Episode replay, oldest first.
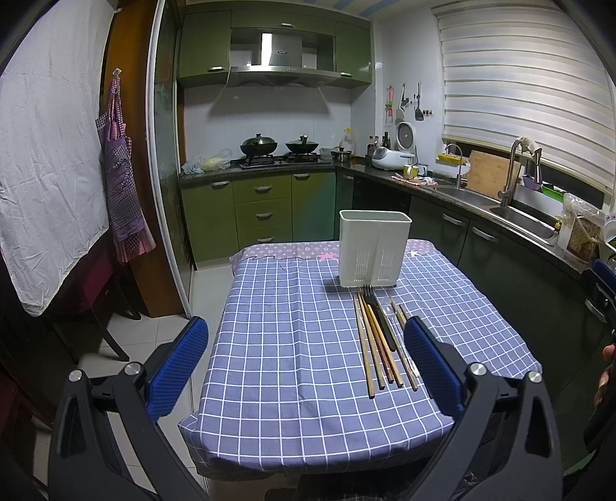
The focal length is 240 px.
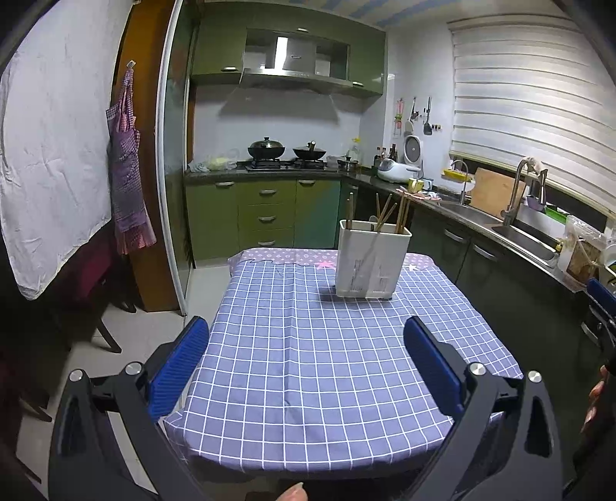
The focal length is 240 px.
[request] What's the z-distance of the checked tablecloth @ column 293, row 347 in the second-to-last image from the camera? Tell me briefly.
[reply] Close to 0.37 metres.
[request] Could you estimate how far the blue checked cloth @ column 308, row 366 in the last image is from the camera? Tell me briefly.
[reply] 0.34 metres.
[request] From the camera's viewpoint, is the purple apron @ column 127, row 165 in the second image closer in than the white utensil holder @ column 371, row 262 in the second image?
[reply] no
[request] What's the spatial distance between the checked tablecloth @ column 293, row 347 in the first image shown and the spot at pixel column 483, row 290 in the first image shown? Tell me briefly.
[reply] 0.93 metres or so.
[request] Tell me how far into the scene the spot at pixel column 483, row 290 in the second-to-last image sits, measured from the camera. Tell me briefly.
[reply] About 0.83 metres from the camera.
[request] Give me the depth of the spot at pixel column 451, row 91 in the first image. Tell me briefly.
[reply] 1.23 metres.
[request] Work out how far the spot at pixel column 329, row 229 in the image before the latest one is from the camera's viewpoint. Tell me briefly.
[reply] About 2.22 metres.
